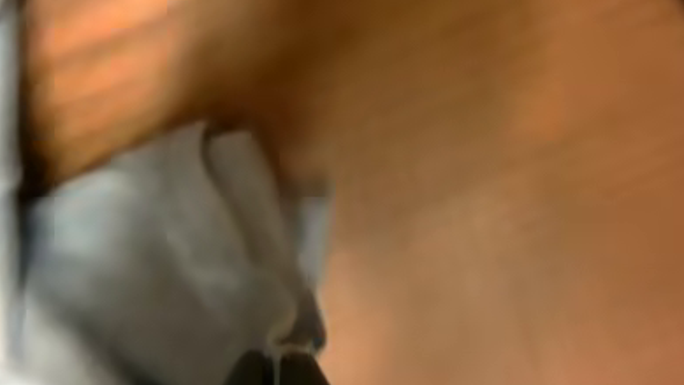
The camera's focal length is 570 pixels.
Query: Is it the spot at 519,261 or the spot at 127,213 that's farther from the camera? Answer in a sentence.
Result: Of the two, the spot at 519,261 and the spot at 127,213, the farther is the spot at 519,261.
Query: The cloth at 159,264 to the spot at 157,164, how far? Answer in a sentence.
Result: The distance separating the cloth at 159,264 and the spot at 157,164 is roughly 2.5 cm.
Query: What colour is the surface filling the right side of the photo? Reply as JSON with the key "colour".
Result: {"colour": "brown"}
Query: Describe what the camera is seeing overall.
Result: The view is very blurry, as if the camera was moving. A crumpled grey cloth is on the left near the dark gripper tips at the bottom edge. Behind it and to the right is a brown, wood-like surface.
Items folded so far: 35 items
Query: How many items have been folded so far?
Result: So far, 35 items have been folded.
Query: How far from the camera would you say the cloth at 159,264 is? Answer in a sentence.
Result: Measured from the camera, the cloth at 159,264 is 13.2 cm away.
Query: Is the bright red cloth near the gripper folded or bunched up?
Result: The cloth is grey, not red; it looks bunched up.
